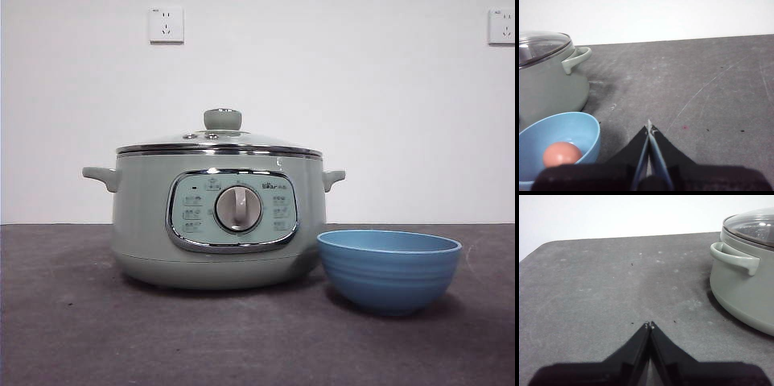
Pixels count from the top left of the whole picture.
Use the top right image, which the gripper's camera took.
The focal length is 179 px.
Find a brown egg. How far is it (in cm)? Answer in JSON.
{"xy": [562, 154], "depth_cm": 23.6}
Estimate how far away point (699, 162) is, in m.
0.25
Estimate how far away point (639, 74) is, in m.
0.51
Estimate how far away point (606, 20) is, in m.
0.76
